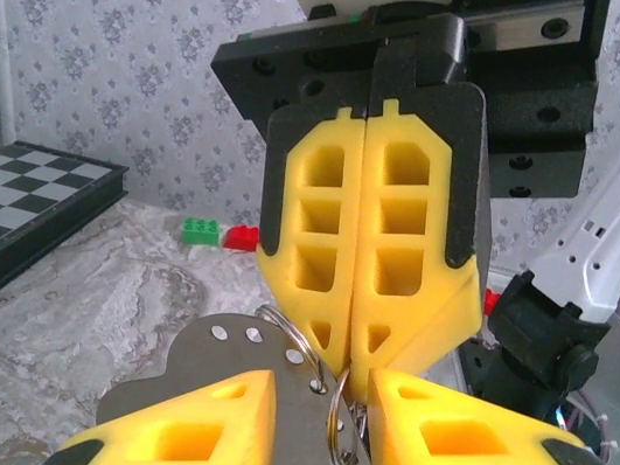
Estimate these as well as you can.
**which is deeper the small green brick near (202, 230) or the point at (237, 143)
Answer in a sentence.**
The point at (237, 143) is the more distant one.

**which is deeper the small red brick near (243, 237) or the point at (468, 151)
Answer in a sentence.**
The small red brick near (243, 237) is the more distant one.

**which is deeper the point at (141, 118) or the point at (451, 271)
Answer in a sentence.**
The point at (141, 118) is the more distant one.

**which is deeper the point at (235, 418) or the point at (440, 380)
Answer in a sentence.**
The point at (440, 380) is the more distant one.

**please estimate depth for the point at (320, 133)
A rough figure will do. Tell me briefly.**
Maybe 4 inches.

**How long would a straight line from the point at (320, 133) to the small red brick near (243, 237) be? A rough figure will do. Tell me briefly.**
Close to 21 inches.

